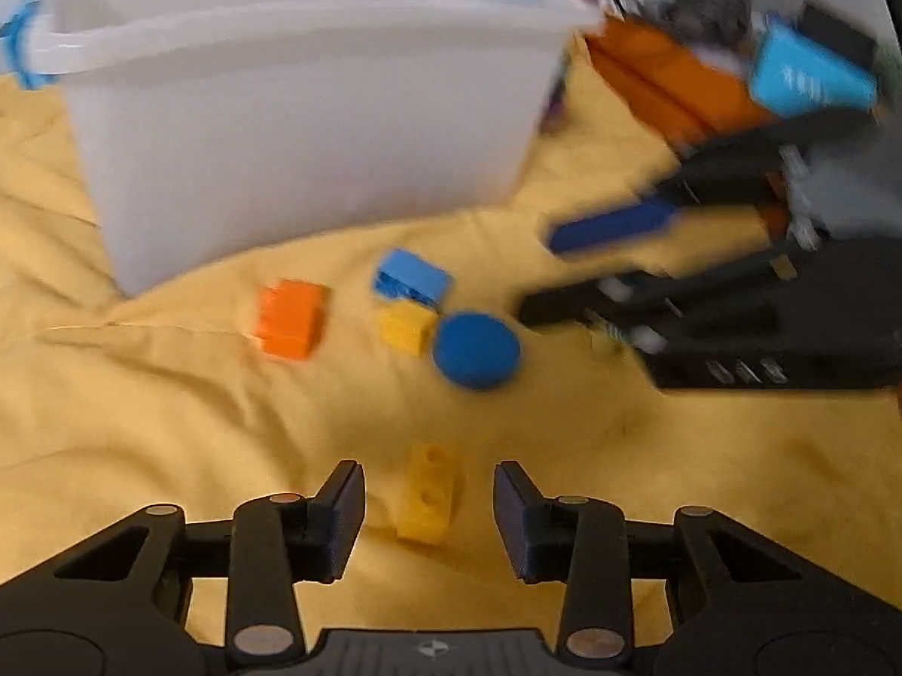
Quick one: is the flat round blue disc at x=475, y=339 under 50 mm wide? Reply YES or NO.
YES

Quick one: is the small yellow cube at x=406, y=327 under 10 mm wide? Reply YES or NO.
NO

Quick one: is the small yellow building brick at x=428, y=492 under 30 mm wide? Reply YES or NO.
YES

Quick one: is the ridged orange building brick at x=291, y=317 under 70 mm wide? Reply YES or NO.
YES

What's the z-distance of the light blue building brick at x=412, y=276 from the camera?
The light blue building brick at x=412, y=276 sits about 25.4 cm away.

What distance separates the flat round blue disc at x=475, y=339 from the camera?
Around 24.1 cm.

